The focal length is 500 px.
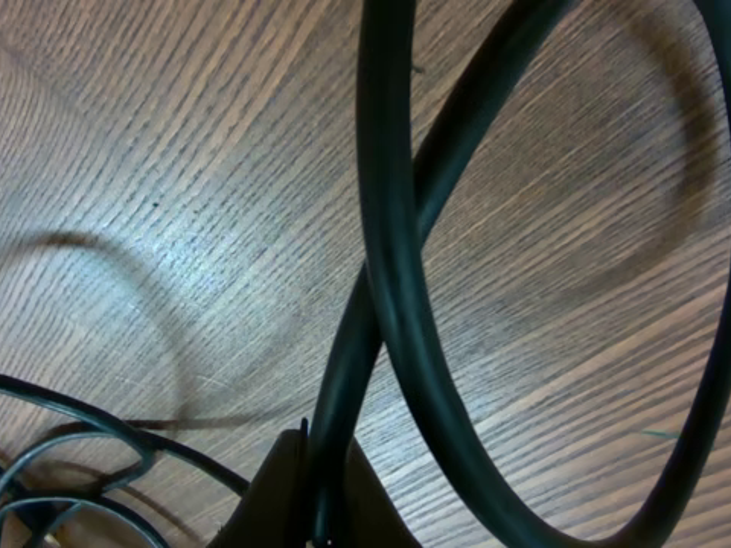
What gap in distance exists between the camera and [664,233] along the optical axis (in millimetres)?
133

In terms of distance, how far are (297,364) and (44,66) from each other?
0.402 feet

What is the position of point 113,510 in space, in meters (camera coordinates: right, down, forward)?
(-0.125, 0.117, 0.232)

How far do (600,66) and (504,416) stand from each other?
0.109 metres

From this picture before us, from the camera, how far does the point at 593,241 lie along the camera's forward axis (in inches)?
5.38

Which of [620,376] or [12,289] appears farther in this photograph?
[12,289]

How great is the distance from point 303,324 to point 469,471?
105 mm

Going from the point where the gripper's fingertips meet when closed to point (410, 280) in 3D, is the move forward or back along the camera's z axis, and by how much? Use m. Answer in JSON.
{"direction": "back", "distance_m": 0.036}

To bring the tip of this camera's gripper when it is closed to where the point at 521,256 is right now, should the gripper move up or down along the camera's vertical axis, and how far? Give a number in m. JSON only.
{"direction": "up", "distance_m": 0.040}

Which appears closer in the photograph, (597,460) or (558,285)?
(558,285)

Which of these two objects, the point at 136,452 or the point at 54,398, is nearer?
the point at 54,398

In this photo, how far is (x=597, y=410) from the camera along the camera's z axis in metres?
0.163

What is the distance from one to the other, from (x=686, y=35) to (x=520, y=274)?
6.6cm

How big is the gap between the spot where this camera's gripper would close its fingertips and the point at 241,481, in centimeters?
12.8

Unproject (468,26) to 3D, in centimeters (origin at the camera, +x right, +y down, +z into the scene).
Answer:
(2.4, -5.7, 11.6)

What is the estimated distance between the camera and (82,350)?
18.9 cm

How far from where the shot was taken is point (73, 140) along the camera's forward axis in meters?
0.145

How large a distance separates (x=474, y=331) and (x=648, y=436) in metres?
0.066

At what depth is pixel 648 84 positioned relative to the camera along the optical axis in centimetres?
11.7

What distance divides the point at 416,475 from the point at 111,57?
0.574 ft

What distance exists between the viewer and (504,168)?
5.16 inches

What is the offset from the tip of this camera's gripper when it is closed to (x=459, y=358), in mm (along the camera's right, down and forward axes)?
(39, -8, 67)

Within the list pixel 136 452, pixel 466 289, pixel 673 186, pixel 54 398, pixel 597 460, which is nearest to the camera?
pixel 673 186

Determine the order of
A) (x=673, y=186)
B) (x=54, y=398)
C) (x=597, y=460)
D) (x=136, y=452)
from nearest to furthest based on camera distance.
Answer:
1. (x=673, y=186)
2. (x=597, y=460)
3. (x=54, y=398)
4. (x=136, y=452)

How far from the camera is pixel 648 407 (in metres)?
0.159

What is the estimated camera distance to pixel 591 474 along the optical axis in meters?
0.175

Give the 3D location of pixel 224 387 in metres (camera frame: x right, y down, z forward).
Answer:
(-0.054, 0.044, 0.185)
